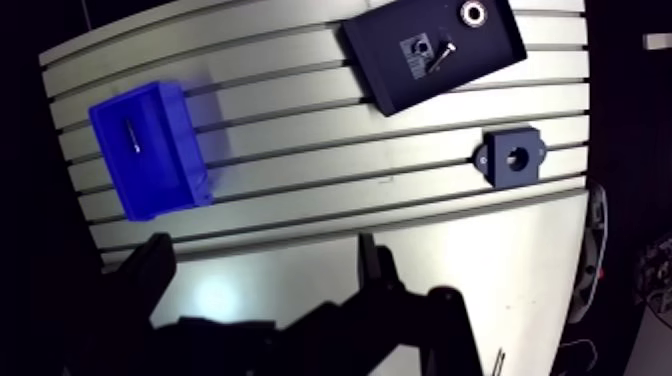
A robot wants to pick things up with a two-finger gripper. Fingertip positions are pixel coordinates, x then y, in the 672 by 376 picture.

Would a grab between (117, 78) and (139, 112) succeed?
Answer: Yes

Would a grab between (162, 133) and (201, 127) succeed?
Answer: Yes

